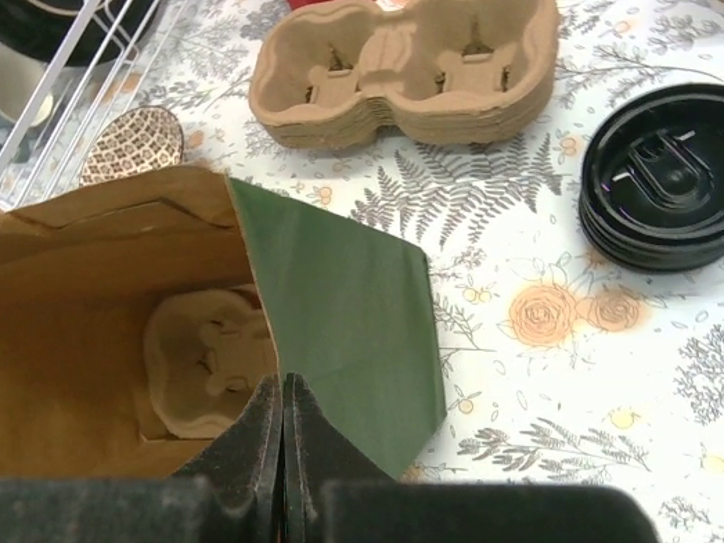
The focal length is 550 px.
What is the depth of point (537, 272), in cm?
36.1
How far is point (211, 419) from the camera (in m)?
0.365
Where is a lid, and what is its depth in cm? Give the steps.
Pixel: (656, 182)
Opposite edges: (656, 92), (656, 270)
Size in the image = 270 − 92 = 178 px
Actual size ≈ 9.7 cm
Depth = focal length × actual size / size in the image = 550 × 9.7 / 178 = 30.0 cm
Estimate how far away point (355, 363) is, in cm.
20.1
